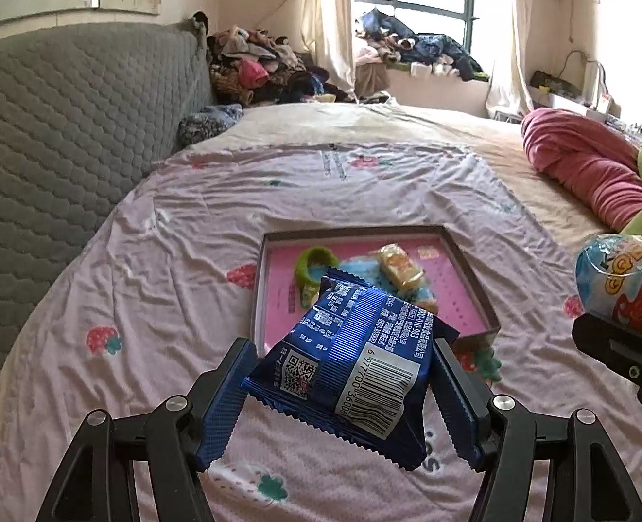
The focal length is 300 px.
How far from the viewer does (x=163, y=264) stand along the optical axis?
46.9 centimetres

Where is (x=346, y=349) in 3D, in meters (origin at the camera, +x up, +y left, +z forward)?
(-0.031, -0.009, 0.103)

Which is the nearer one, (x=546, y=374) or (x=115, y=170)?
(x=546, y=374)

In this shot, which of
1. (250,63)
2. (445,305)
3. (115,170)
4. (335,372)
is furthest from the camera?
(250,63)

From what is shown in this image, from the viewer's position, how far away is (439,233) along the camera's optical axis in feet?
1.617

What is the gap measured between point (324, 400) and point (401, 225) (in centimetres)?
42.7

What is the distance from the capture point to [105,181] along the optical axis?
2.139ft

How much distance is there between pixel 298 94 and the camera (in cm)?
164.6

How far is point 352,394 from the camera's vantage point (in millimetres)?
93

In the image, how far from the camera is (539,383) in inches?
10.76

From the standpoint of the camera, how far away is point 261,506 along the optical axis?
7.82 inches

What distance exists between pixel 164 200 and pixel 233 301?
380 millimetres

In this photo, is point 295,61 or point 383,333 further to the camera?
point 295,61

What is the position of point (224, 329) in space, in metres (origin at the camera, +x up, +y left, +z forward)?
(-0.089, 0.127, 0.374)

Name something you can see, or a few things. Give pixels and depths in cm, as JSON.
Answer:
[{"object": "small yellow wrapped sweet", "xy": [399, 266], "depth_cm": 41.4}, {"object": "pink floor", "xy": [450, 287], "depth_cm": 41.3}, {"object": "strawberry-print sheet", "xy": [164, 242], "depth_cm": 50.9}, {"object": "blue snack packet", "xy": [348, 359], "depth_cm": 10.0}]

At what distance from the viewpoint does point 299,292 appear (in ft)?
1.376

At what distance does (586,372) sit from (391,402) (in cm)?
38.5

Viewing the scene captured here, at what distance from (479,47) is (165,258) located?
362.9 centimetres
